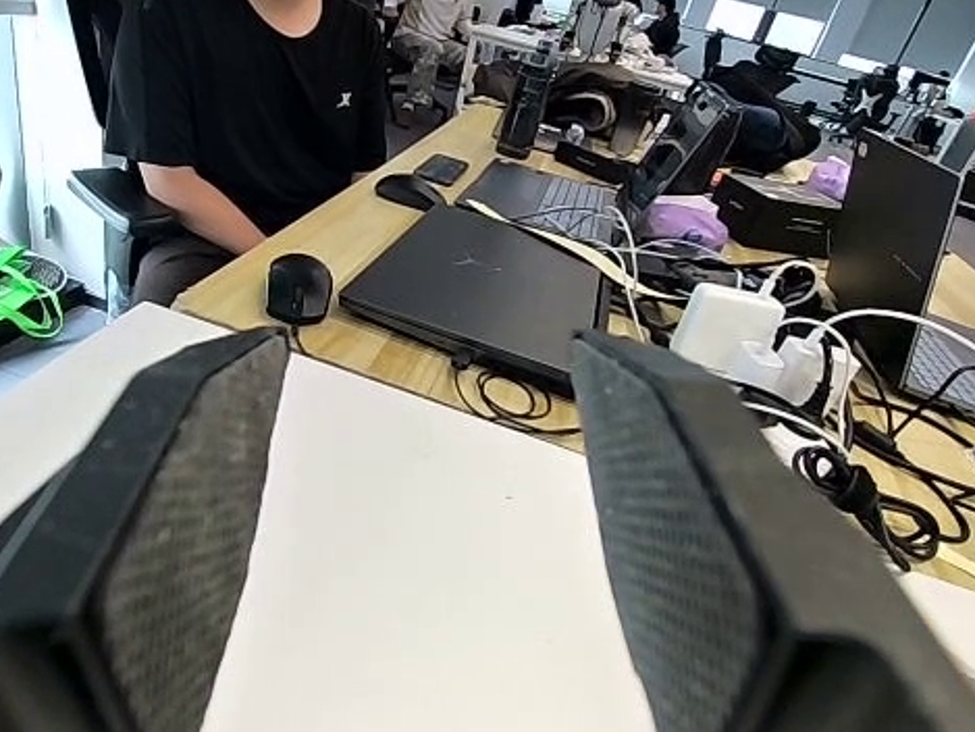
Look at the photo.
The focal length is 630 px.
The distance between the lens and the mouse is 56 centimeters.
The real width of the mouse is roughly 6 centimeters.
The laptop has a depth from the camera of 66 centimeters.
